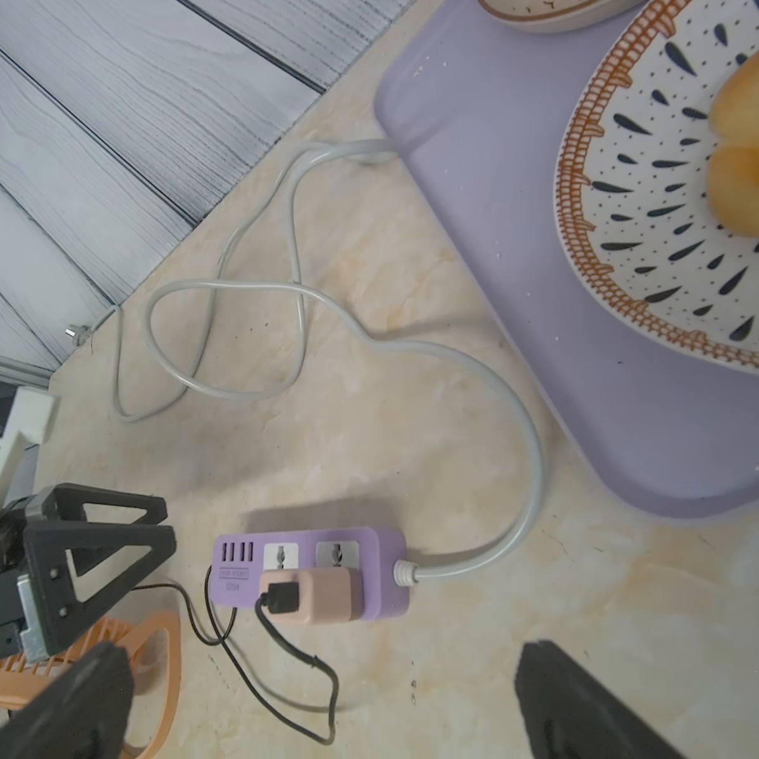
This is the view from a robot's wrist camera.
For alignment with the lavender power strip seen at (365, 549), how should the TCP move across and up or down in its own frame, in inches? Right by 0.9 inches / down by 3.8 inches.
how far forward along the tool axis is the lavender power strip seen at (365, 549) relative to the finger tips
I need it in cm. 11.8 centimeters.
